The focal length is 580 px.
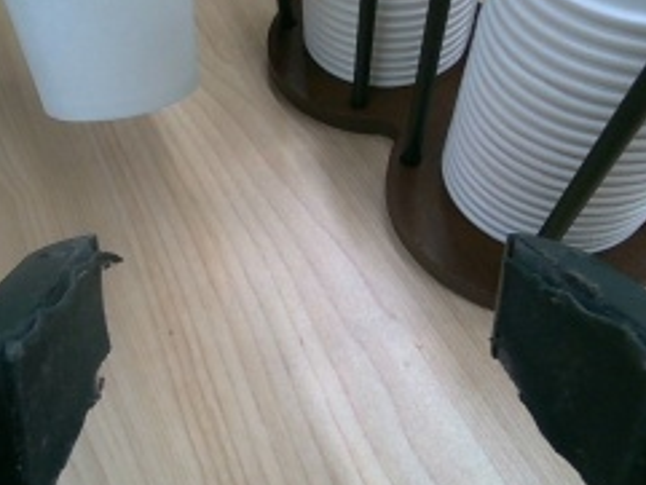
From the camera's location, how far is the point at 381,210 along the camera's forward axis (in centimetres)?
24.1

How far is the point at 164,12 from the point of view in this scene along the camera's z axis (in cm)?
16.7

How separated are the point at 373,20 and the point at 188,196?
10.2 cm

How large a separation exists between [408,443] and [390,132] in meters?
0.13

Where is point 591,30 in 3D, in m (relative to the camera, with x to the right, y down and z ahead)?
(0.062, -0.050, 0.144)

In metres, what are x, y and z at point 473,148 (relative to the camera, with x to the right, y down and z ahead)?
(0.050, -0.032, 0.204)

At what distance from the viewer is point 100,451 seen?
188mm

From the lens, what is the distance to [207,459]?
0.616 ft

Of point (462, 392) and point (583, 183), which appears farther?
point (462, 392)

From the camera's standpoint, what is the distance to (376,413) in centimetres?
19.7

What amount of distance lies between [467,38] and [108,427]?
219mm

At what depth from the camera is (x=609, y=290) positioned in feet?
0.27

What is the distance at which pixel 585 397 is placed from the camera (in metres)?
0.08

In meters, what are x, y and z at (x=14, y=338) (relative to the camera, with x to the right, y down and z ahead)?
(-0.035, 0.011, 0.063)

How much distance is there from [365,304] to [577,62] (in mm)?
106

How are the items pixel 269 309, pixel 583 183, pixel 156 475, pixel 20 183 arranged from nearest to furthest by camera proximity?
1. pixel 583 183
2. pixel 156 475
3. pixel 269 309
4. pixel 20 183

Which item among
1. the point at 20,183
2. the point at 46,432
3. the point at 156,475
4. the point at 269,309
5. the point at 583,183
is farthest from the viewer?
the point at 20,183

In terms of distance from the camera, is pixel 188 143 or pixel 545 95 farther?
pixel 188 143

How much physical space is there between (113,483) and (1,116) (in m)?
0.19

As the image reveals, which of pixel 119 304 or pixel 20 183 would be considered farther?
pixel 20 183

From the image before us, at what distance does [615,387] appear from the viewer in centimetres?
7.5

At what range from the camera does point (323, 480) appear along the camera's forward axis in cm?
18.5

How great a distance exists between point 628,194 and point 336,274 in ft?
0.32
